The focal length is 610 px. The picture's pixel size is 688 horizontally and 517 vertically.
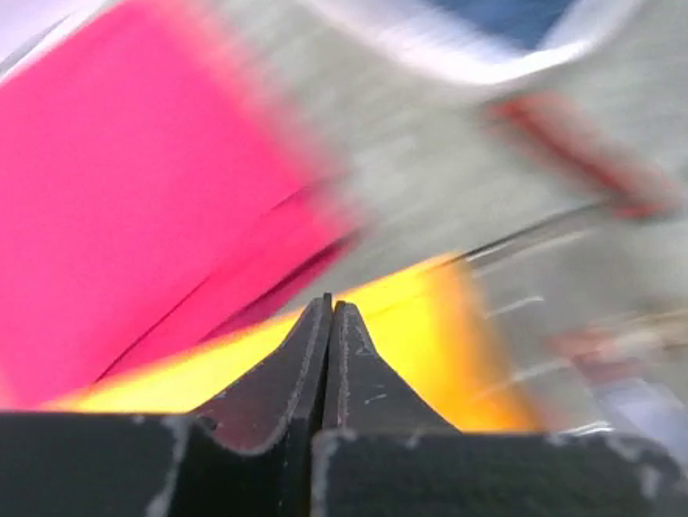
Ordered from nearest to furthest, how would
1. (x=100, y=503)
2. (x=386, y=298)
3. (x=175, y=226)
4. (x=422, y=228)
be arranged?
(x=100, y=503) < (x=386, y=298) < (x=175, y=226) < (x=422, y=228)

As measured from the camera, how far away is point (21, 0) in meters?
0.478

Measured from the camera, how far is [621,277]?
46.1 centimetres

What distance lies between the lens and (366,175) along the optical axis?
0.483m

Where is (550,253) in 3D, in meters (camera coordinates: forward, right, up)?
(0.466, 0.159, 0.004)

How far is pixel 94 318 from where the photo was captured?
16.53 inches

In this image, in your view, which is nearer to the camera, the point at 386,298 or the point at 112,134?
the point at 386,298

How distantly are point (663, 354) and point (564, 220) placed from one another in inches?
4.85

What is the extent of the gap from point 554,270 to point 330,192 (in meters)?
0.183

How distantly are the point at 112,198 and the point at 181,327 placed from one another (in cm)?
10.7

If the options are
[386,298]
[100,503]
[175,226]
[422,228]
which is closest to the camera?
[100,503]

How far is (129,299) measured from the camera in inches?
16.74

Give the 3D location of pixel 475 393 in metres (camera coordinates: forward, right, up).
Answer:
(0.295, 0.064, -0.065)

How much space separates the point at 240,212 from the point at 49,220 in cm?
14.1

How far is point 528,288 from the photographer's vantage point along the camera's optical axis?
459 mm

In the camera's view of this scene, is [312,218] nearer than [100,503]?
No

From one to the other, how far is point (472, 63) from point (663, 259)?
21.4 centimetres

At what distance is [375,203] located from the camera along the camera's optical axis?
1.566 feet

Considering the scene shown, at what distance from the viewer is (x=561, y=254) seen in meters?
0.466

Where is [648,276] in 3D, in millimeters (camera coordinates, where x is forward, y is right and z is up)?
(461, 234, -14)

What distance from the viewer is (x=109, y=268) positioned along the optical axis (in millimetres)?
429

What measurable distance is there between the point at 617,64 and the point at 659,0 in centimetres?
8.1
